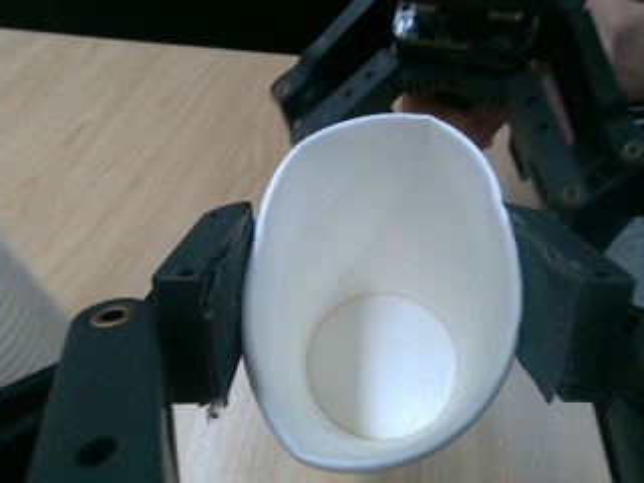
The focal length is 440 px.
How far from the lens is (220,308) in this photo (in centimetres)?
8.3

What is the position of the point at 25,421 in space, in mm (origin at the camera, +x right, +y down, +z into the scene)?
(-46, 28, 70)

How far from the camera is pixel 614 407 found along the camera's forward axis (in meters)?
0.073

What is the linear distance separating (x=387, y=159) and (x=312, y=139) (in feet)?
0.078

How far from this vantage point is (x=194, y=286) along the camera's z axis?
0.248 feet

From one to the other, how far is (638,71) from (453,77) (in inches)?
5.85

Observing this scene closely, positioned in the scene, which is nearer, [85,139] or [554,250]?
[554,250]

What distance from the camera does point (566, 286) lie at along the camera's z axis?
7.6 centimetres

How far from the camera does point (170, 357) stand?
80 millimetres

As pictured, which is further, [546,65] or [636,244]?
[636,244]

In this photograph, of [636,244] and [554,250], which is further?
[636,244]

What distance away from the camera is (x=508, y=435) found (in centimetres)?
21.1

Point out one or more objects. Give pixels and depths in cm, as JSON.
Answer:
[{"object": "matt white paper cup", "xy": [383, 292], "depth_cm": 14.8}]

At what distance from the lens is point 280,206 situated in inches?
4.31

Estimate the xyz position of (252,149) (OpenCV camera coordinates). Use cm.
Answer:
(-5.7, -7.5, 36.3)

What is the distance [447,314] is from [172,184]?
0.262 m

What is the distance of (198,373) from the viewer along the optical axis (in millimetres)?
81
